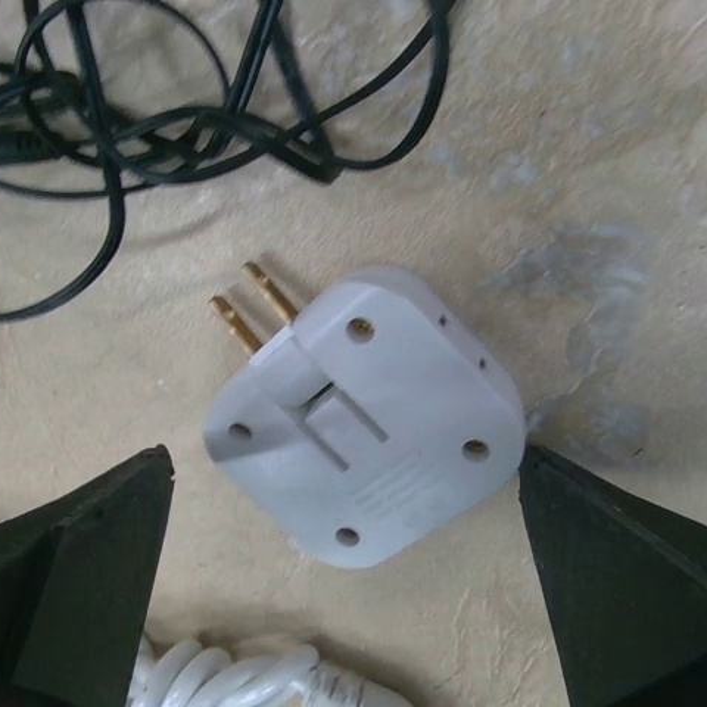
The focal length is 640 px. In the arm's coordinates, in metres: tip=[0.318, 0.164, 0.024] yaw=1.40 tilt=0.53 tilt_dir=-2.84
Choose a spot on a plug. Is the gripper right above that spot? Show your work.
Plug: pixel (367, 420)
Going straight down, the gripper lands at: (346, 475)
Offset right in the image ≈ 0.006 m
Offset up in the image ≈ 0.017 m
Image right, in the arm's axes = (cos(yaw), sin(yaw)) = (cos(1.40), sin(1.40)) = (0.170, 0.985)
Image up, in the arm's axes = (-sin(yaw), cos(yaw)) = (-0.985, 0.170)
Move = offset right · image right + offset up · image up = 0.006 · (0.170, 0.985) + 0.017 · (-0.985, 0.170) = (-0.016, 0.009) m
New position = tip + move = (0.318, 0.164) + (-0.016, 0.009) = (0.302, 0.173) m
Distance to move = √((-0.016)² + 0.009²) = 0.018 m
Lined up (within 0.02 m)? 0.018 < 0.02, so yes
